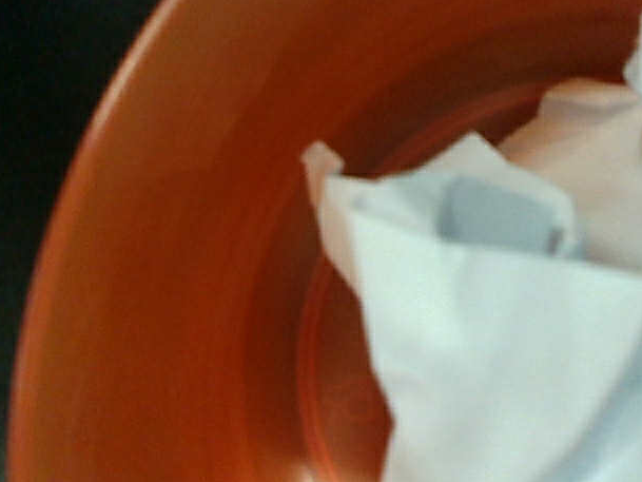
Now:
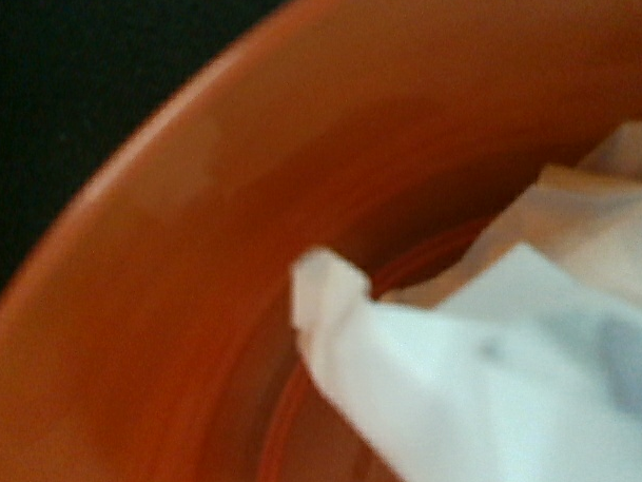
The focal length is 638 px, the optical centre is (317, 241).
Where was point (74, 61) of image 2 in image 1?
out of view
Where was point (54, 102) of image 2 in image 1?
out of view
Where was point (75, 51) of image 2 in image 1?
out of view
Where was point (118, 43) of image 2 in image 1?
out of view
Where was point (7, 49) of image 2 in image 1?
out of view
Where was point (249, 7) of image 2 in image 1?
out of view
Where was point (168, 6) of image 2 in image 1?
out of view
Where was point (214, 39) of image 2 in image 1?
out of view
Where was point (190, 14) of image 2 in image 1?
out of view
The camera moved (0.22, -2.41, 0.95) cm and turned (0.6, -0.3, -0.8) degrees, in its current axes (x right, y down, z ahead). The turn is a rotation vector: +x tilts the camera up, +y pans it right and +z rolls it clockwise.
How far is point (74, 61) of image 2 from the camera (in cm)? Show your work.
Match in image 1: out of view, so can't triangulate
Depth: about 8.5 cm
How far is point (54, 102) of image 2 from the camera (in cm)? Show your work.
Match in image 1: out of view, so can't triangulate
Depth: about 8.5 cm
